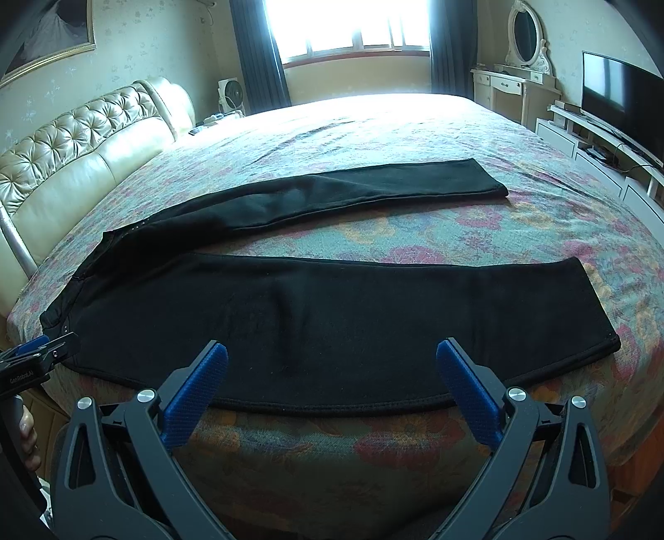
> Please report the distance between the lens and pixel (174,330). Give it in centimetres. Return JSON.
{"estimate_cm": 24.2}
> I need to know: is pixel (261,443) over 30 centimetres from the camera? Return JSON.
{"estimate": false}
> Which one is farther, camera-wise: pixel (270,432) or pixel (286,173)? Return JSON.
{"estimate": "pixel (286,173)"}
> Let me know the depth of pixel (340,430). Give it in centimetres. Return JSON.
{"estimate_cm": 15.9}
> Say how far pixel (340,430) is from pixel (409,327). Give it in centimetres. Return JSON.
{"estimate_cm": 10.4}
